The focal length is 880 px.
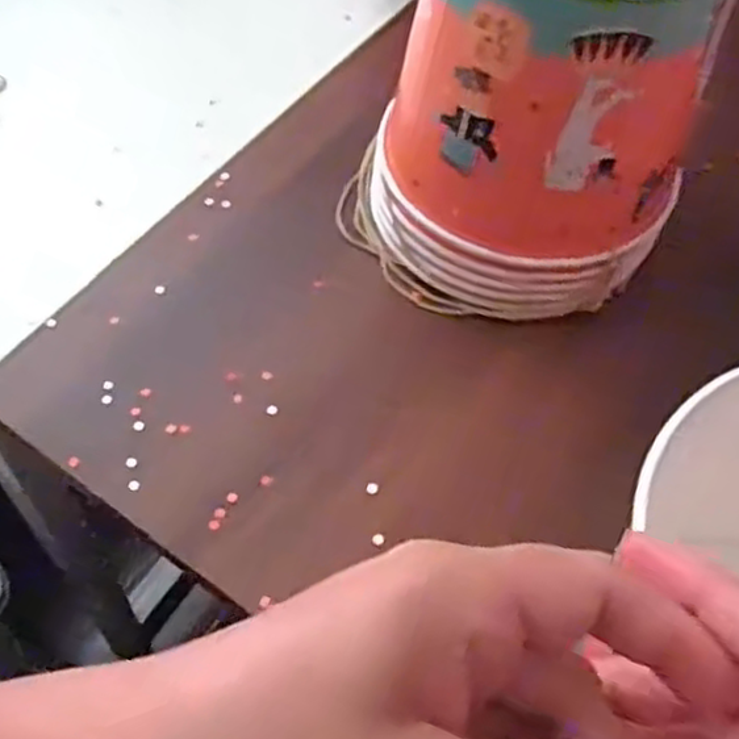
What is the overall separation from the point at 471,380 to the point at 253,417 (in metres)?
0.12

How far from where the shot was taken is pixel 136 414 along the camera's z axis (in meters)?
0.45

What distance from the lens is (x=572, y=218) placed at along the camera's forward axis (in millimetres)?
445

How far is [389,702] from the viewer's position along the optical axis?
0.17m

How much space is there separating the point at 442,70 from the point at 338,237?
12.6 centimetres

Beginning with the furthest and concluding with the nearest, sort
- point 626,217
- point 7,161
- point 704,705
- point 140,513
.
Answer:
1. point 7,161
2. point 626,217
3. point 140,513
4. point 704,705

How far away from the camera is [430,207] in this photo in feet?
1.55

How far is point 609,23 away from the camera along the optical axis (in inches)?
14.92

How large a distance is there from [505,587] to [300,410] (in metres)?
0.29

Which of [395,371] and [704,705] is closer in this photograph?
[704,705]

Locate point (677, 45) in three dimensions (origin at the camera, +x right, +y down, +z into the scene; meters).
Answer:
(0.127, -0.134, 0.395)

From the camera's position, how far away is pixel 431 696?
6.87 inches

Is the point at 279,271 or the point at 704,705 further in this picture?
the point at 279,271

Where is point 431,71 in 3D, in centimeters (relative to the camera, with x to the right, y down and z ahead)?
(2.8, -13.9, 43.6)

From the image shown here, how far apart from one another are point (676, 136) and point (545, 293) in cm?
9.4

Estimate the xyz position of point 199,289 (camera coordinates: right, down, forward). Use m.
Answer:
(-0.097, -0.044, 0.493)

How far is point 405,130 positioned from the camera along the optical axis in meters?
0.48

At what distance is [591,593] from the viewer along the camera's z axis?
18.7cm

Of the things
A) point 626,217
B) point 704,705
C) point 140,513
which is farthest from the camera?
point 626,217

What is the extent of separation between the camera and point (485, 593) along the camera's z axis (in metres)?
0.18

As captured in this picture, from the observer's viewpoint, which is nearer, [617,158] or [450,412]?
[617,158]

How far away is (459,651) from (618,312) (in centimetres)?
36.6

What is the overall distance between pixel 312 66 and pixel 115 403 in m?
0.29
